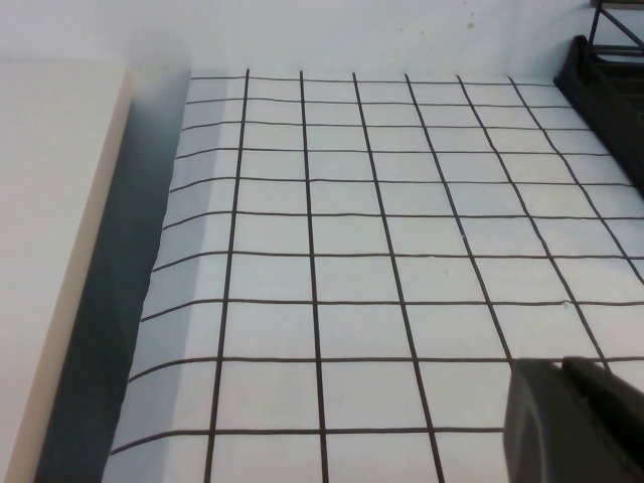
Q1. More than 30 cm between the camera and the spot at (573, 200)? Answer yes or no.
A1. yes

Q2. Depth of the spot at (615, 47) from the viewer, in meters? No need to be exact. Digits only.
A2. 0.62

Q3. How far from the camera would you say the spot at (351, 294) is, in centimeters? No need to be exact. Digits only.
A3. 39

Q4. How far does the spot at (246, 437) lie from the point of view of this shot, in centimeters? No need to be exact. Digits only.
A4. 31

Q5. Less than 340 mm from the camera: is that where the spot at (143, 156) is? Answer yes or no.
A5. no

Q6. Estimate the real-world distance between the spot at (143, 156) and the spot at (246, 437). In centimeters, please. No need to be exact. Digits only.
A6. 41

